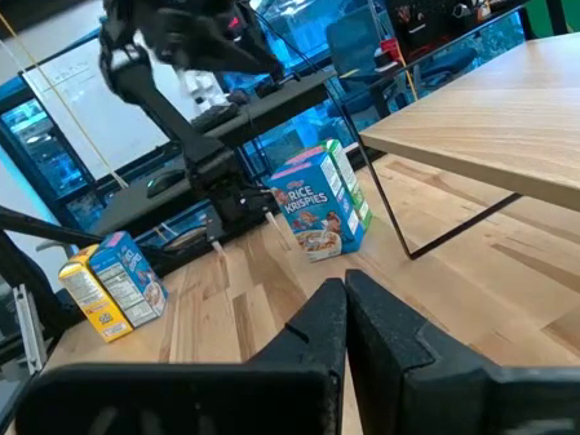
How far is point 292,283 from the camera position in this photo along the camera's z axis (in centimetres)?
51.7

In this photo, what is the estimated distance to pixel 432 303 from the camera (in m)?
0.364

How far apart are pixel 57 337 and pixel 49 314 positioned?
0.044 metres

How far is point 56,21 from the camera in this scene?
3189 mm

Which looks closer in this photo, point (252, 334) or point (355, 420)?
point (355, 420)

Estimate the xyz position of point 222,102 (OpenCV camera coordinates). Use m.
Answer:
(-0.214, -0.368, 1.342)

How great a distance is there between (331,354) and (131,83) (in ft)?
2.641

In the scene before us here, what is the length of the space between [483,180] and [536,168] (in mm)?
35

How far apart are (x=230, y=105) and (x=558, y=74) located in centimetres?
110.4

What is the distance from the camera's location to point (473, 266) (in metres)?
0.381

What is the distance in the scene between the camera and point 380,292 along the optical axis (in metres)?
0.088

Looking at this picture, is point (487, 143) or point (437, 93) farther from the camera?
point (437, 93)

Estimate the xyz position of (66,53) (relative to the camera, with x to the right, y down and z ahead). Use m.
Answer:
(-1.715, -1.261, 3.237)

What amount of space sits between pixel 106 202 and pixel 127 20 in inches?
131.09

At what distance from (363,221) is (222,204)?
0.978 ft

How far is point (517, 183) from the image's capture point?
0.189m

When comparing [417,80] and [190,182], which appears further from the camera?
[417,80]

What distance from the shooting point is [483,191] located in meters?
0.493

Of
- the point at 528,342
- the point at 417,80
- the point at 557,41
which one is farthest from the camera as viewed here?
the point at 417,80

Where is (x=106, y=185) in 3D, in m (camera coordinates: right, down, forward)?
(-1.540, -0.273, 3.557)

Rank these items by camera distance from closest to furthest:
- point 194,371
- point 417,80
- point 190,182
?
point 194,371
point 190,182
point 417,80

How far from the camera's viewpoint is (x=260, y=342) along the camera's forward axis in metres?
0.438

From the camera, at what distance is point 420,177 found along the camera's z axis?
2.021 feet
